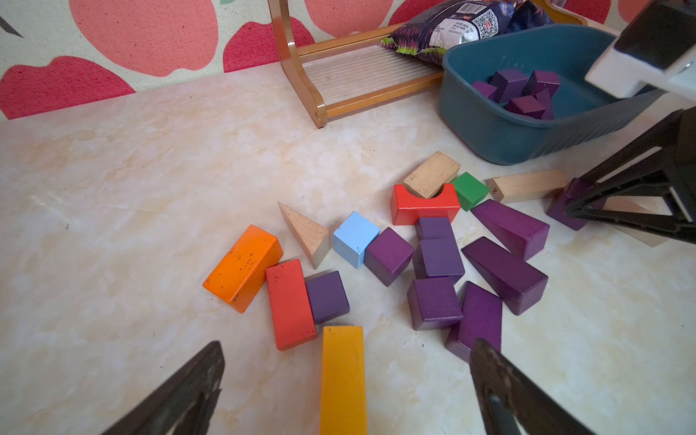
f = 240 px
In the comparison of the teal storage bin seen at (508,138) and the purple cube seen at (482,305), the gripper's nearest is the purple cube.
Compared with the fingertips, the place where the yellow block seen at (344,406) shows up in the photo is lower.
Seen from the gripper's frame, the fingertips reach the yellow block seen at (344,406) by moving 0 cm to the right, 8 cm down and 2 cm forward.
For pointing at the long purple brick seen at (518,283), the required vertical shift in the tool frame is down.
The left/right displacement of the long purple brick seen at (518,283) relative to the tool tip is 14 cm to the right.
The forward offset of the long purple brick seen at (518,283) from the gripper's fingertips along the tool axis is 9 cm.
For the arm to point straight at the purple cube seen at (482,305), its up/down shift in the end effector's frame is 6 cm down.
